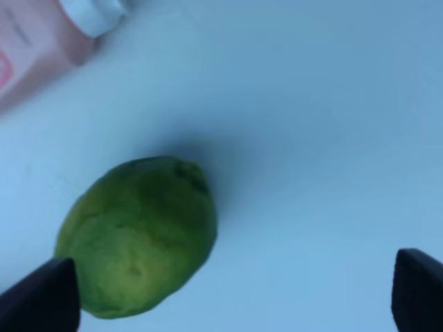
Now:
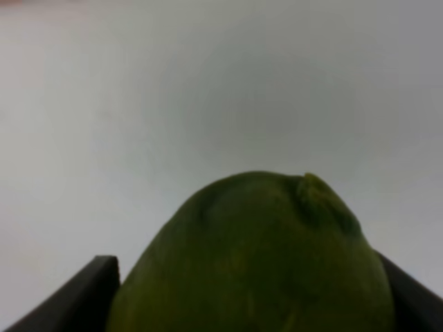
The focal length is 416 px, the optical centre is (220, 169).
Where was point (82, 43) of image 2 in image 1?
[89, 115]
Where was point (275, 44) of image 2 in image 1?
[233, 62]
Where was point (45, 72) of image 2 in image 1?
[70, 147]
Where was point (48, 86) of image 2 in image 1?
[75, 156]
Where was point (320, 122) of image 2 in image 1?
[296, 110]
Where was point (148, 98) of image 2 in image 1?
[150, 140]
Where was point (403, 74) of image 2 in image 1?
[350, 44]
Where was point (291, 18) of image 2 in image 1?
[238, 37]
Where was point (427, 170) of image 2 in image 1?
[411, 118]
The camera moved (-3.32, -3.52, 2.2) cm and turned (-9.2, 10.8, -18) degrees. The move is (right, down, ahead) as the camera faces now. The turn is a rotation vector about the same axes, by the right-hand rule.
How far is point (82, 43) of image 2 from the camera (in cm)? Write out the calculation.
Same point in image 1: (89, 115)
Lens distortion: small
With the camera's turn undone = (89, 115) rotated by (9.2, -10.8, 18) degrees = (27, -18)
Shift in y = -18 - 43 = -61 px
Pixels from centre = -18 - 169 = -187 px
Depth = (focal length * move down - pixels from centre * move ahead) / shift = (416 * (-3.52) - (-187) * 2.2) / (-61) = (-1464.32 - (-411.4)) / (-61) = -1052.92 / (-61) = 17.3 cm
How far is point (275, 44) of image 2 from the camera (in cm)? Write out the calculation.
Same point in image 1: (233, 62)
Lens distortion: small
With the camera's turn undone = (233, 62) rotated by (9.2, -10.8, 18) degrees = (199, -15)
Shift in x = 199 - 275 = -76 px
Pixels from centre = 199 - 220 = -21 px
Depth = (focal length * move right - pixels from centre * move ahead) / shift = (416 * (-3.32) - (-21) * 2.2) / (-76) = (-1381.12 - (-46.2)) / (-76) = -1334.92 / (-76) = 17.6 cm
